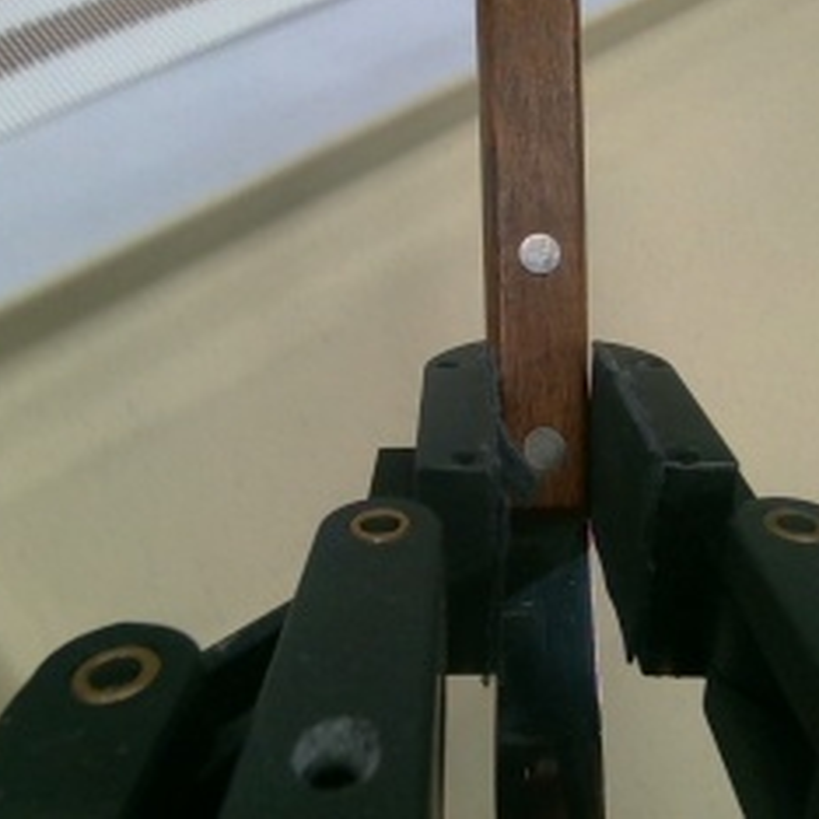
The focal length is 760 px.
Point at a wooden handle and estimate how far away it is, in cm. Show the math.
Position in the image: (540, 222)
Opposite edges: (484, 244), (582, 241)
Size in pixels = sqrt((582 - 484)^2 + (244 - 241)^2) = 98 px
Actual size: about 1.3 cm
Distance = focal length * actual size / size in pixels = 760 * 1.3 / 98 = 10.1 cm
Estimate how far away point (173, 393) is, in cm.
14.8
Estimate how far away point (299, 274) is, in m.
0.163
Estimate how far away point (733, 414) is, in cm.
17.6
